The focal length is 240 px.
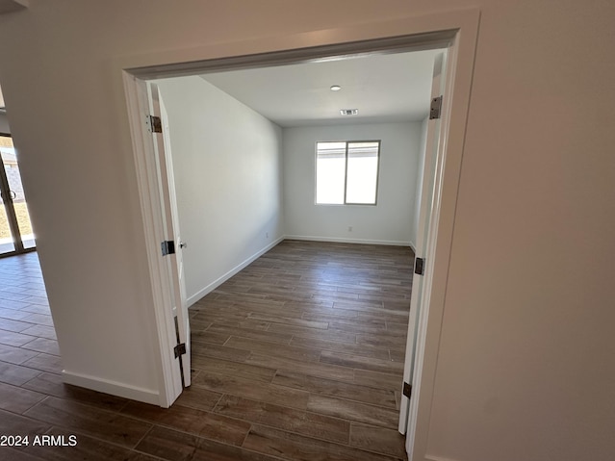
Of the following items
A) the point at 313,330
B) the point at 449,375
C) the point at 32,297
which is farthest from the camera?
the point at 32,297

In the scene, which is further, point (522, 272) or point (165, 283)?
point (165, 283)

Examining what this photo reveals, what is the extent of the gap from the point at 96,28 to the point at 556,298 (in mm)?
2418

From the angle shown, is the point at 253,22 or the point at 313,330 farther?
the point at 313,330

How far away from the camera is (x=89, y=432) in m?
1.41

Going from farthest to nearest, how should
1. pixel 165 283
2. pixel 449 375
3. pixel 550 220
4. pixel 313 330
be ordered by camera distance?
pixel 313 330, pixel 165 283, pixel 449 375, pixel 550 220

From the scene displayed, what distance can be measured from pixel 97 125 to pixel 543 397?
8.27 feet

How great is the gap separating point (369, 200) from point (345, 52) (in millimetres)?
4812

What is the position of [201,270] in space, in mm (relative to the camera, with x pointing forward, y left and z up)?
(3018, 1357, -520)

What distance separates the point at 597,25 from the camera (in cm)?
76

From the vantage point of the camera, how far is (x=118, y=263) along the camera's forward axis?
1.41m

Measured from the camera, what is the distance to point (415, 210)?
206 inches

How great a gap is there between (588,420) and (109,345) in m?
2.57

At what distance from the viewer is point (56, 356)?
202cm

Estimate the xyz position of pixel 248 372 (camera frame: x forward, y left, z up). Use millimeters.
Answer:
(1861, 464, -1128)

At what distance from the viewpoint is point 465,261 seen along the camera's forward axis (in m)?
1.00

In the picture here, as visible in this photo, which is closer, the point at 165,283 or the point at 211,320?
the point at 165,283

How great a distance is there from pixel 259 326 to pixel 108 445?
1299mm

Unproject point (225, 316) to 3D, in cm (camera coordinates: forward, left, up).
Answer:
(264, 92, -96)

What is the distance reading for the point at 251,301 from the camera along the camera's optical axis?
2.97 m

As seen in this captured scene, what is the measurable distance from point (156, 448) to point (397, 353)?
5.96 ft

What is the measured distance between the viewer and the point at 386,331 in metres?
2.38

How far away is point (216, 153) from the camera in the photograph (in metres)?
3.20
